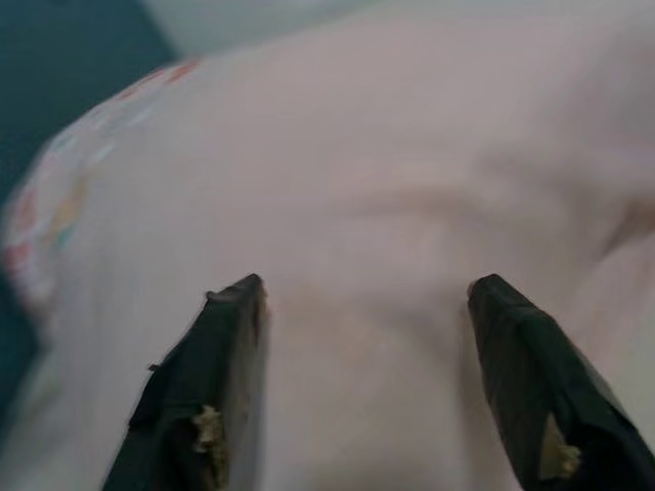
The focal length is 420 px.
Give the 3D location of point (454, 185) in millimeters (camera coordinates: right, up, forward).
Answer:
(39, 17, 128)

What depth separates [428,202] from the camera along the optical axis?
0.413ft

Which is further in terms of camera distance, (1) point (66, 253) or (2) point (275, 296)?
(1) point (66, 253)

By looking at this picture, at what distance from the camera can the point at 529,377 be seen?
7.5 cm

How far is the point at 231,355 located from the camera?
7.7cm

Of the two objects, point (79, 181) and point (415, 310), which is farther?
point (79, 181)

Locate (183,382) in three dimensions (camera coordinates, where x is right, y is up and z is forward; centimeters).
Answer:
(-2.4, -2.4, 7.0)

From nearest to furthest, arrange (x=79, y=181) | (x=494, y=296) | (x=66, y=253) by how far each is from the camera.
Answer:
(x=494, y=296)
(x=66, y=253)
(x=79, y=181)

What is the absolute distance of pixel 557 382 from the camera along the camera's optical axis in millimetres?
69

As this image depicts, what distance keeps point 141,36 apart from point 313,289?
2.974 ft

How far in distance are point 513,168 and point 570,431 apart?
8.9 cm

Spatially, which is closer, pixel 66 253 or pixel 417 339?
pixel 417 339

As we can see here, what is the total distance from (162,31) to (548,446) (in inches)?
40.44

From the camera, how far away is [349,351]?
10.9 cm

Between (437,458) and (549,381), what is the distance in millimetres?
43

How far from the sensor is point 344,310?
11.2cm

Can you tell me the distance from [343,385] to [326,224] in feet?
0.158

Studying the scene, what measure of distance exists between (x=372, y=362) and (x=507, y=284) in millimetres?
38

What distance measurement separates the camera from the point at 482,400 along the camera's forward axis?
10.5 centimetres

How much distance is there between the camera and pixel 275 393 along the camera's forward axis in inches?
4.24

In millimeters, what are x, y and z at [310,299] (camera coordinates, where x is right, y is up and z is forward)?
(-5, -17, 118)

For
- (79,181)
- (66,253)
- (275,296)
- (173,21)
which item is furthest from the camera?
(173,21)

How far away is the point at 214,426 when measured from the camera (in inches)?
2.66
